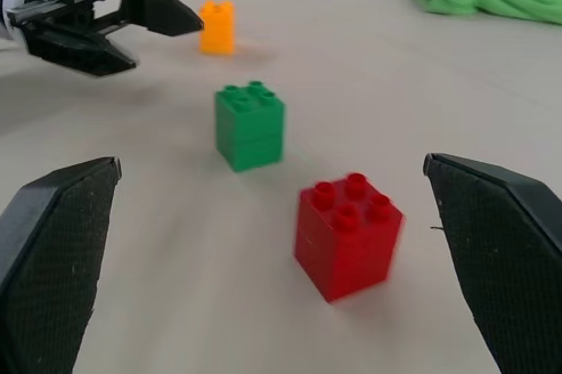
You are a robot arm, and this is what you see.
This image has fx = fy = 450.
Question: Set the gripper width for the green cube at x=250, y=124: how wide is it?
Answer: 4.2 cm

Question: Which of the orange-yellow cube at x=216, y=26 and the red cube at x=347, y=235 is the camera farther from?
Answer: the orange-yellow cube

